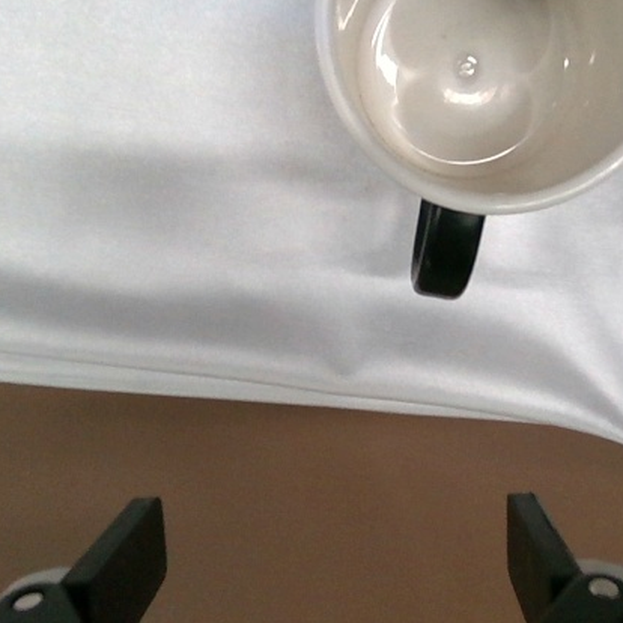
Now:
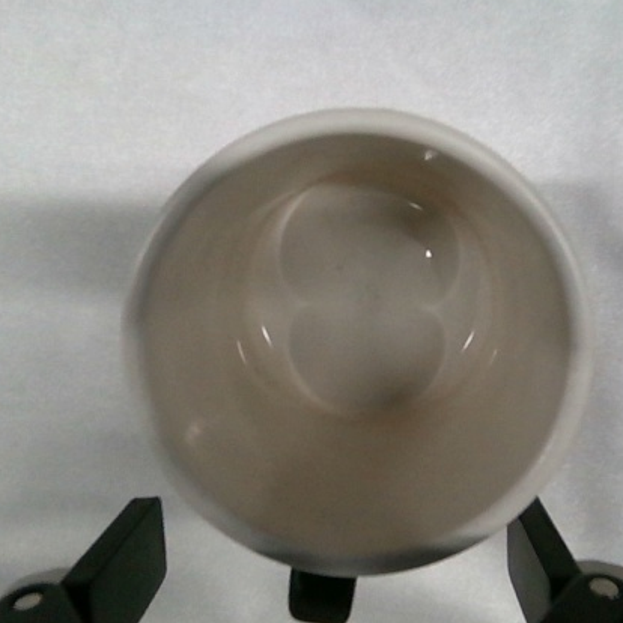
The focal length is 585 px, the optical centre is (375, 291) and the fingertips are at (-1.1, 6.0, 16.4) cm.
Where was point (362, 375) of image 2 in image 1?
[458, 137]
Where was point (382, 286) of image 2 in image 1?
[481, 55]
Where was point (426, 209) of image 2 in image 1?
out of view
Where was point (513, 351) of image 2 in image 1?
[607, 89]
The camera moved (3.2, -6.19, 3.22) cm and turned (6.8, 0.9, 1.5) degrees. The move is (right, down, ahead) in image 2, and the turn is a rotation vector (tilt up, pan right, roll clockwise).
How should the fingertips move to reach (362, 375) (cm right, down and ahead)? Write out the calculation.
Match in image 1: (458, 137)
Lens distortion: small
Without the rotation = (458, 137) rotated by (-6.8, -0.9, -1.5) degrees = (444, 208)
Shift in y = 208 - 375 = -167 px
Pixels from centre = 208 - 291 = -83 px
Depth = (focal length · move down - pixels from centre · move ahead) / shift = (585 · (-6.19) - (-83) · 3.22) / (-167) = (-3621.15 - (-267.26)) / (-167) = -3353.89 / (-167) = 20.1 cm
Right of the camera = (x - centre x) · depth / focal length = (362 - 375) · 20.1 / 585 = -0.4 cm
Down from the camera = (y - centre y) · depth / focal length = (375 - 291) · 20.1 / 585 = 2.9 cm
Offset = (right, down, depth) - fingertips = (-0.4, 2.9, 20.1) - (-1.1, 6.0, 16.4) = (0.7, -3.1, 3.7) cm
Between the fingers? no
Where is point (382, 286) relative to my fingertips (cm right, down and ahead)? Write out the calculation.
Match in image 1: (481, 55)
Lens distortion: small
Without the rotation = (481, 55) rotated by (-6.8, -0.9, -1.5) degrees = (462, 130)
Shift in y = 130 - 286 = -156 px
Pixels from centre = 130 - 291 = -161 px
Depth = (focal length · move down - pixels from centre · move ahead) / shift = (585 · (-6.19) - (-161) · 3.22) / (-156) = (-3621.15 - (-518.42)) / (-156) = -3102.73 / (-156) = 19.9 cm
Right of the camera = (x - centre x) · depth / focal length = (382 - 375) · 19.9 / 585 = 0.2 cm
Down from the camera = (y - centre y) · depth / focal length = (286 - 291) · 19.9 / 585 = -0.2 cm
Offset = (right, down, depth) - fingertips = (0.2, -0.2, 19.9) - (-1.1, 6.0, 16.4) = (1.3, -6.2, 3.5) cm
Between the fingers? no
